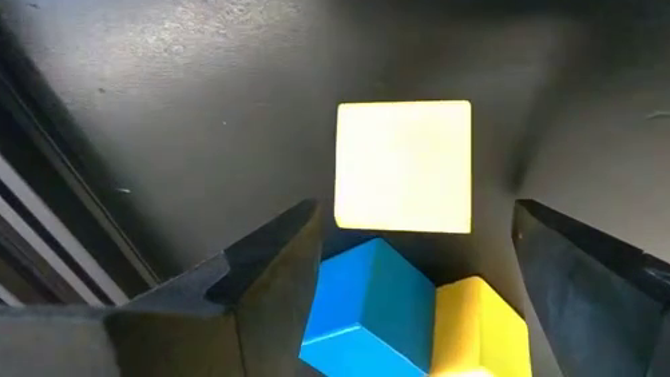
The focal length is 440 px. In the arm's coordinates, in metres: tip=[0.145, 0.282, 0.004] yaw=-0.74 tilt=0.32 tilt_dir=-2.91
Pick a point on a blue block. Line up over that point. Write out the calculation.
Blue block: at (368, 332)
Going straight down, the gripper lands at: (421, 204)
Gap right in the picture ~ -0.010 m
Gap up in the picture ~ -0.022 m
Picture right, in the arm's axes = (cos(yaw), sin(yaw)) = (cos(-0.74), sin(-0.74)) = (0.738, -0.674)
Picture up, in the arm's axes = (-sin(yaw), cos(yaw)) = (0.674, 0.738)
Move = gap right * picture right + gap up * picture up = -0.010 * (0.738, -0.674) + (-0.022) * (0.674, 0.738) = (-0.022, -0.009) m
Target = tip + move = (0.145, 0.282) + (-0.022, -0.009) = (0.123, 0.273) m
Length of the move = sqrt((-0.022)**2 + (-0.009)**2) = 0.024 m
Lined up already (within 0.02 m)? 0.024 >= 0.02, so no
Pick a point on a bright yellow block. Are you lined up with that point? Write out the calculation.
Bright yellow block: at (480, 345)
Going straight down, the gripper lands at: (421, 204)
Gap right in the picture ~ 0.020 m
Gap up in the picture ~ -0.033 m
Picture right, in the arm's axes = (cos(yaw), sin(yaw)) = (cos(-0.74), sin(-0.74)) = (0.738, -0.674)
Picture up, in the arm's axes = (-sin(yaw), cos(yaw)) = (0.674, 0.738)
Move = gap right * picture right + gap up * picture up = 0.020 * (0.738, -0.674) + (-0.033) * (0.674, 0.738) = (-0.007, -0.038) m
Target = tip + move = (0.145, 0.282) + (-0.007, -0.038) = (0.138, 0.244) m
Length of the move = sqrt((-0.007)**2 + (-0.038)**2) = 0.039 m
Lined up (within 0.02 m)? 0.039 >= 0.02, so no
